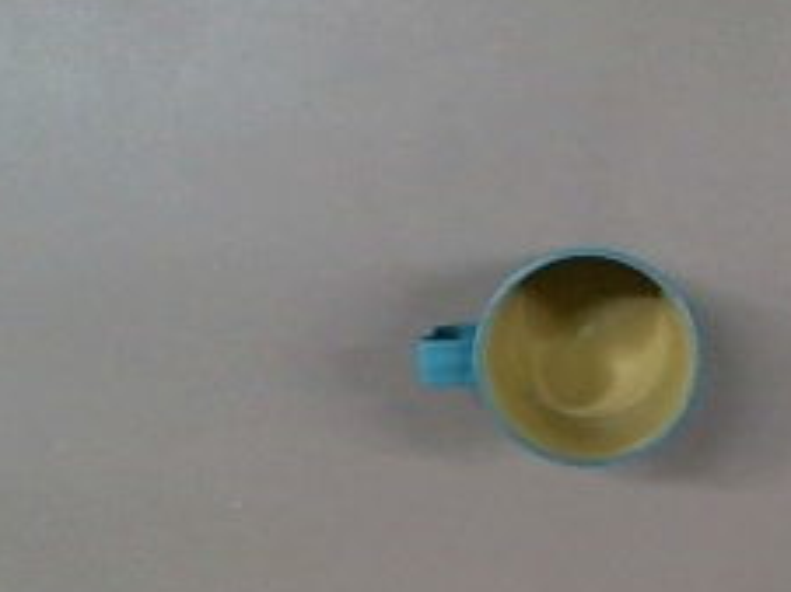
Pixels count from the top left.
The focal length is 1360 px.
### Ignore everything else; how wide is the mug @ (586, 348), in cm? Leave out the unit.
9.5

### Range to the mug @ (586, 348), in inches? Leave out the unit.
23.6

